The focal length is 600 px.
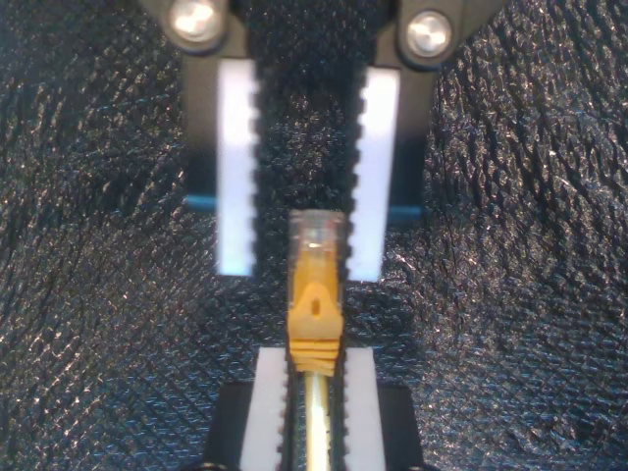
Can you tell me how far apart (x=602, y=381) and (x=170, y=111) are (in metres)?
0.303

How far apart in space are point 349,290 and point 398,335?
0.127ft

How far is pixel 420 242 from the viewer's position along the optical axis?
35.9 centimetres

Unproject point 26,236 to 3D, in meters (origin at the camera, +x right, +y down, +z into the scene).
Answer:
(-0.181, 0.002, 0.370)

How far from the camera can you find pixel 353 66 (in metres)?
0.371

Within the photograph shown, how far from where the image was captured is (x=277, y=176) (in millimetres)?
366

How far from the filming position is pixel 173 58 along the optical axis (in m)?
0.374

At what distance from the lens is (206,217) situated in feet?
1.196

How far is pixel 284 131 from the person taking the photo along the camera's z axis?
1.207 ft

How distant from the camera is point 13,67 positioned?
380 millimetres

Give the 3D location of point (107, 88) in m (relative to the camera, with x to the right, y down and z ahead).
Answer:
(-0.133, -0.090, 0.374)

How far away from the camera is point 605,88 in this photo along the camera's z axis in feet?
1.189

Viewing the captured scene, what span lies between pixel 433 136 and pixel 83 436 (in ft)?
0.895

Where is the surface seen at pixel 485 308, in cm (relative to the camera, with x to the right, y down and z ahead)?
(9.7, 4.4, 35.4)

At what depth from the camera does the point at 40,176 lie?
37.3 centimetres

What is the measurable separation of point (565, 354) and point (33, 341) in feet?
1.034

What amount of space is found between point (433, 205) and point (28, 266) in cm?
24.9

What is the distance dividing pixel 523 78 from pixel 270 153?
16.0cm
